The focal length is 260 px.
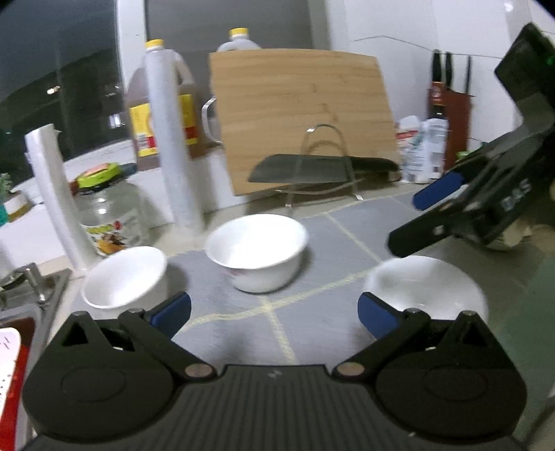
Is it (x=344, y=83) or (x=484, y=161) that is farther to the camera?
(x=344, y=83)

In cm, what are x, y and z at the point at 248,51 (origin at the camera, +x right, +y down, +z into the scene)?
(-4.3, -30.6, 35.6)

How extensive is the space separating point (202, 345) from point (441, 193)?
0.864 ft

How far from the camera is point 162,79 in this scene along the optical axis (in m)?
0.283

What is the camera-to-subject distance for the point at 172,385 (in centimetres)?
5.0

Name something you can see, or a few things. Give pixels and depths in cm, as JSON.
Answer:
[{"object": "shallow wide bowl", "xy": [426, 288], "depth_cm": 20.7}, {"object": "smaller bowl", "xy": [127, 275], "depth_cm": 28.0}, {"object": "deep bowl", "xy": [258, 251], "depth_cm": 32.9}]

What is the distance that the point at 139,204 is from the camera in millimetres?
361

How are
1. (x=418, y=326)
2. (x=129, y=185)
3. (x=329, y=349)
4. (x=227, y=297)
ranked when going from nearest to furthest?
(x=418, y=326)
(x=329, y=349)
(x=227, y=297)
(x=129, y=185)

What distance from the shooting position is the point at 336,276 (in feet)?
0.953

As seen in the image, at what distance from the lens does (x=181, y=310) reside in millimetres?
118

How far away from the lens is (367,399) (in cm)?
4.6

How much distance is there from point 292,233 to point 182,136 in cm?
21.1

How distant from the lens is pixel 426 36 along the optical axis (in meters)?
0.460

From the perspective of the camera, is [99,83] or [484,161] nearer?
[484,161]

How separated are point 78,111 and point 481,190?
25.81 inches

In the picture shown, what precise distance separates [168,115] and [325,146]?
10.26 inches

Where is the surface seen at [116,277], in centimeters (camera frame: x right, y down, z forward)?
(-19.2, 5.5, 27.1)

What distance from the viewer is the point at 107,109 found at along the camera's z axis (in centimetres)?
42.0
